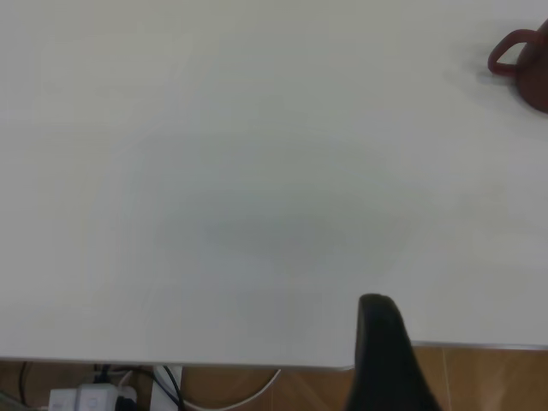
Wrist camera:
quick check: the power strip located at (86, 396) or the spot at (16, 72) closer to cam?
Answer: The spot at (16, 72)
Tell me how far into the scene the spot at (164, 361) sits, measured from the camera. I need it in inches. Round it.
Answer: 18 in
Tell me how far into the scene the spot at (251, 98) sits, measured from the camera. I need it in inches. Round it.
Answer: 23 in
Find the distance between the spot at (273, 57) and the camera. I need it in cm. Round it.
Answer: 60 cm
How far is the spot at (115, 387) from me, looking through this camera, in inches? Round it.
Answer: 63 in
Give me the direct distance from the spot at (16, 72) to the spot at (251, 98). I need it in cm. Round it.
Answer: 25 cm
